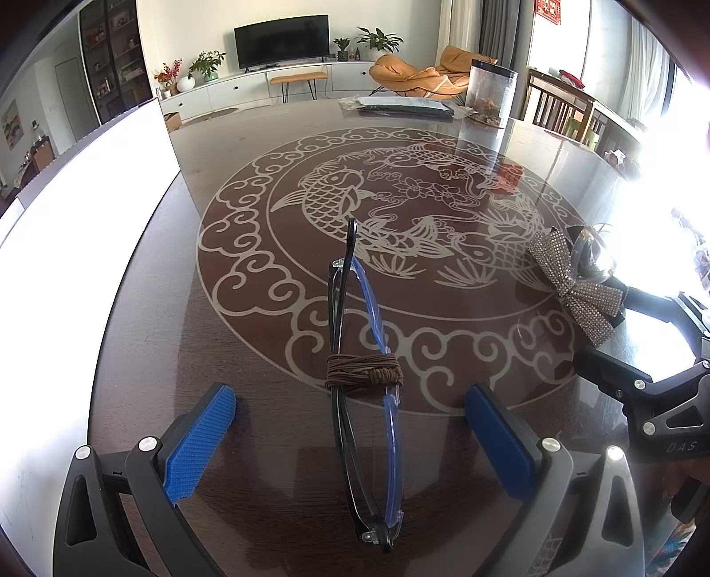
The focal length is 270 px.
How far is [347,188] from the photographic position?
20.6cm

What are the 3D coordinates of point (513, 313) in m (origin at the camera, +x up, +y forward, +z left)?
(-0.003, 0.139, -0.097)

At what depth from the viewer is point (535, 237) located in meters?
0.175

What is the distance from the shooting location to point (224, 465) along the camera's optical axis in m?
0.097

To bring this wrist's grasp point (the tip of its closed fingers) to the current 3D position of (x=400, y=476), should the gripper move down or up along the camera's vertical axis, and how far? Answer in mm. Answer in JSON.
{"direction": "down", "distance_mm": 35}

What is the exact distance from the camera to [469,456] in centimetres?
9.9

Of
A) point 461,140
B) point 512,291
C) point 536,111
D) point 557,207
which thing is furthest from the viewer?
point 536,111

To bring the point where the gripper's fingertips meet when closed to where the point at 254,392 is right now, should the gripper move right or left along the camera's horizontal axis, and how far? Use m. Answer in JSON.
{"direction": "left", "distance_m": 0.042}

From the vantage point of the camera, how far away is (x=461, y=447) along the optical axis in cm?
10.1

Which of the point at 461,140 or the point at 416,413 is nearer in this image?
the point at 416,413

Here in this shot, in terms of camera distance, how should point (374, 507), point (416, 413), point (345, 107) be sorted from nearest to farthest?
point (374, 507), point (416, 413), point (345, 107)

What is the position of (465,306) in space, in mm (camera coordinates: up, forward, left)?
(1, 142, -66)

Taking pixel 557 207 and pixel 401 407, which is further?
pixel 557 207

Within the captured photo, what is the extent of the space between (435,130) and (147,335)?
0.389 metres

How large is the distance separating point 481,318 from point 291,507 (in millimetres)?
132

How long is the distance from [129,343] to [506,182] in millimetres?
350

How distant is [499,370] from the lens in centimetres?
12.1

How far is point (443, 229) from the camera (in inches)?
7.00

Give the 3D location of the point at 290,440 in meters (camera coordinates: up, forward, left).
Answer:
(-0.056, 0.105, 0.024)

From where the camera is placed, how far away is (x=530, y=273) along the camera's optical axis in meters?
0.157

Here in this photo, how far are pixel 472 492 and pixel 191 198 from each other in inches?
11.68

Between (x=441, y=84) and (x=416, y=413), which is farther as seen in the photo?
(x=441, y=84)

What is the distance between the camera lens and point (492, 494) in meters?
0.087

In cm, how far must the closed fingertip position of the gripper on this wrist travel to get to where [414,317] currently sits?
4.6

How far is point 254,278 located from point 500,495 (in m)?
0.173

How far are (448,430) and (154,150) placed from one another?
330 mm

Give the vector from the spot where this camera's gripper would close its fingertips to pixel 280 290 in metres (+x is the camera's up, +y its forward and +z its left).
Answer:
(0.044, 0.018, 0.037)
